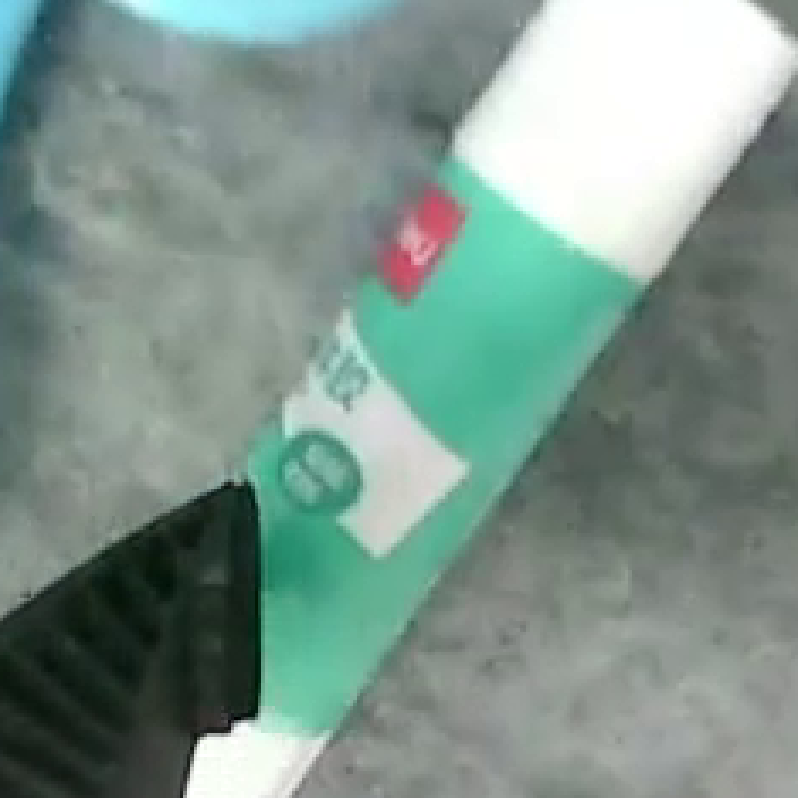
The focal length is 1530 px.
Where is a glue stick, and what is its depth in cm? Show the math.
Pixel: (460, 368)
Edges: (336, 323), (531, 454)
Size in pixels = √((531 - 336)² + (454 - 323)²) = 235 px
Physical size ≈ 2.1 cm
Distance = focal length · physical size / size in pixels = 1530 · 2.1 / 235 = 13.7 cm
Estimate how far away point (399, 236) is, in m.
0.131
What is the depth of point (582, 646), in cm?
14.8
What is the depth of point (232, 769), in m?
0.137
